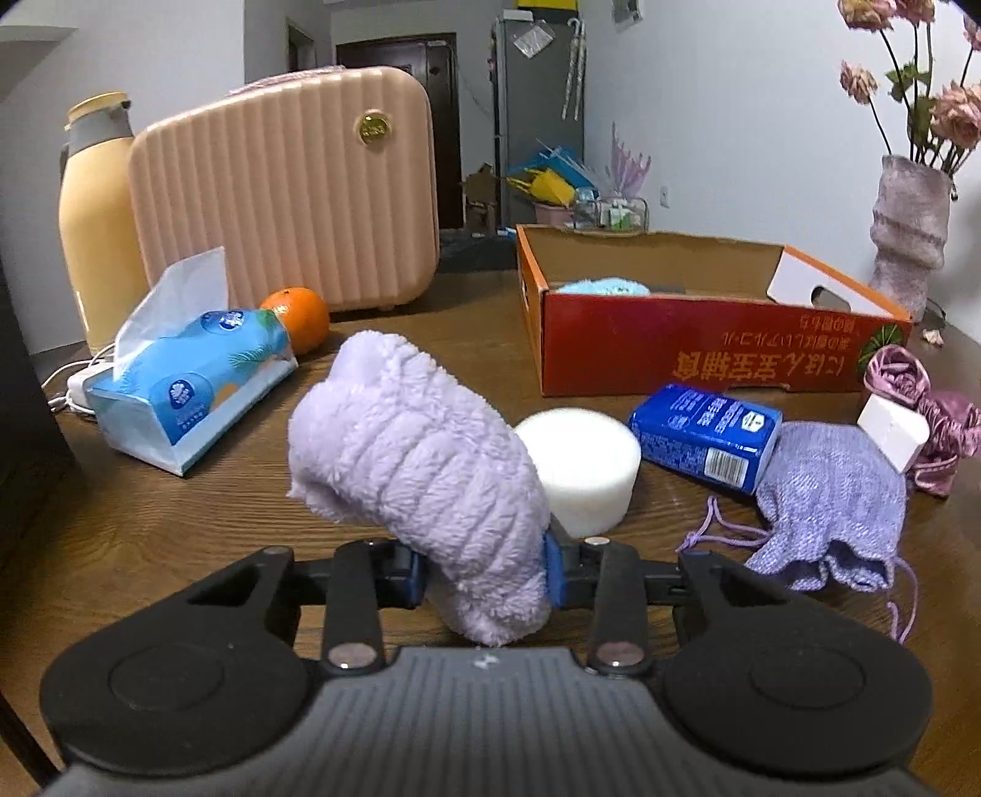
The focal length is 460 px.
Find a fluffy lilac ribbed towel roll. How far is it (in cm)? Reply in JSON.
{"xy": [417, 465], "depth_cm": 10.2}
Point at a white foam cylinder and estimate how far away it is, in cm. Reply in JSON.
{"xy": [585, 472], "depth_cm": 18.5}
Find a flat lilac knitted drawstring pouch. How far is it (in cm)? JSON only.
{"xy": [827, 490], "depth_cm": 15.3}
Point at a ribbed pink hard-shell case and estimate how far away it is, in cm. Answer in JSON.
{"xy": [287, 190], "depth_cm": 33.9}
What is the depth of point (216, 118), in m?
0.288
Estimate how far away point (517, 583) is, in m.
0.113
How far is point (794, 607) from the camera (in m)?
0.063
